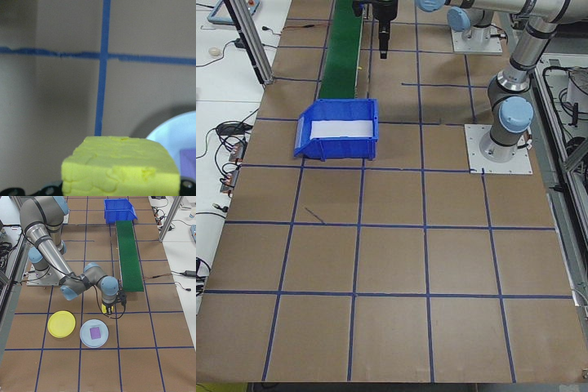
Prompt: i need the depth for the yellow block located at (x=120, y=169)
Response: 0.105 m

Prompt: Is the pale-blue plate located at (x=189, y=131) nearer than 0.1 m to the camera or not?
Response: no

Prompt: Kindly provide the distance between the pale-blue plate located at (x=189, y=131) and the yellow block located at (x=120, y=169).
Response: 0.194 m

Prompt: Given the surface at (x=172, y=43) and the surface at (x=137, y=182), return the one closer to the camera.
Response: the surface at (x=137, y=182)

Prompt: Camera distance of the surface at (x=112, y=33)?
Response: 0.260 m

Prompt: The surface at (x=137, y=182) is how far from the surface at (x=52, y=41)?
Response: 0.227 m

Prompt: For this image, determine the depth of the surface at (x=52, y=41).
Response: 0.270 m

